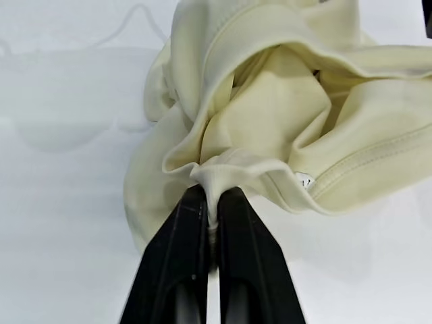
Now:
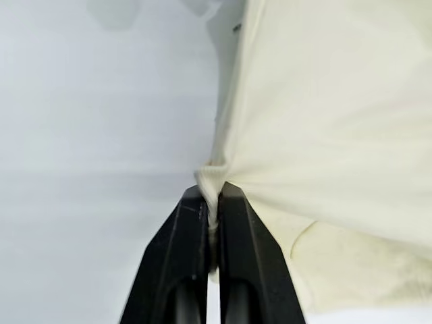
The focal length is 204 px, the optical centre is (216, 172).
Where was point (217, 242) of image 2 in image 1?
on the gripper
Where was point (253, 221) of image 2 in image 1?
on the gripper
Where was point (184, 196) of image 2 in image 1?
on the gripper
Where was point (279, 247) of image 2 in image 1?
on the gripper
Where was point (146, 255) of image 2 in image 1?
on the gripper
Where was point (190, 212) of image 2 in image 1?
on the gripper
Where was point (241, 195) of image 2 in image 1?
on the gripper
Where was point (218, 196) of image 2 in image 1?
on the gripper
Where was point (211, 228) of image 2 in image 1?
on the gripper
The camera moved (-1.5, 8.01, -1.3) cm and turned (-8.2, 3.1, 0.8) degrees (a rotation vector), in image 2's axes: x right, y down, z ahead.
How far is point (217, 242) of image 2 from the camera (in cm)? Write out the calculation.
In image 1: it moves with the camera, so can't triangulate
Depth by eye ~ 6.8 cm
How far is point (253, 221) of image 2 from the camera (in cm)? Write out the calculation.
In image 1: it moves with the camera, so can't triangulate
Depth by eye ~ 6.5 cm
